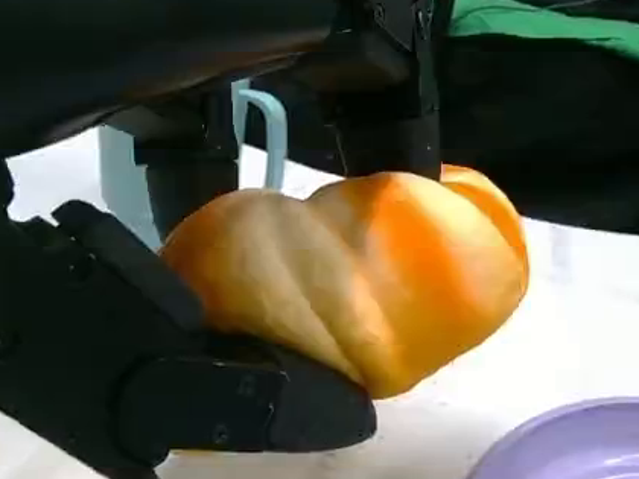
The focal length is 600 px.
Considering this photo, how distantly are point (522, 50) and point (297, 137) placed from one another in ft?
0.86

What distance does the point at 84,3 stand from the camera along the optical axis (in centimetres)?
6.0

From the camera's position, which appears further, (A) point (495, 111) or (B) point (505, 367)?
(A) point (495, 111)

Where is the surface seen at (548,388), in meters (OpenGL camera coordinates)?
(0.099, -0.065, -0.260)

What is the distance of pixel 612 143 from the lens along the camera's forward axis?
622mm

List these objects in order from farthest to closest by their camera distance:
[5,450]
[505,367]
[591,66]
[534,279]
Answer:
[591,66] > [534,279] > [505,367] > [5,450]

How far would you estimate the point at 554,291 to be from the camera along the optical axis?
1.097 ft

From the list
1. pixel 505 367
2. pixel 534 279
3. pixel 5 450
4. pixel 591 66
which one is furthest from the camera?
pixel 591 66

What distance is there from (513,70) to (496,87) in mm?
25

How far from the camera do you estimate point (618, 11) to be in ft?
2.63

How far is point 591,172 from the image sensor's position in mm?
633

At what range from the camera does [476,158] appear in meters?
0.66

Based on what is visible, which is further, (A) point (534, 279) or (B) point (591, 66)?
(B) point (591, 66)

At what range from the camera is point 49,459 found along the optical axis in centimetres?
20.4

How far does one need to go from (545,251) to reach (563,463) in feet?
0.65

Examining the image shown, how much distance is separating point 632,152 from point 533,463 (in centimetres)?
52.6

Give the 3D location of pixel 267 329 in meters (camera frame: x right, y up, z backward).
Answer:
(-0.009, -0.015, -0.105)

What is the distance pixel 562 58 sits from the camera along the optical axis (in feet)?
2.03

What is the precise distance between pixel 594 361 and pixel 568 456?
0.09 metres

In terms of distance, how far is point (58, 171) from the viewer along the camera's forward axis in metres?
0.41

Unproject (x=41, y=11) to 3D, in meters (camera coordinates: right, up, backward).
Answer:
(-0.027, 0.022, -0.058)

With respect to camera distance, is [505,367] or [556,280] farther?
[556,280]
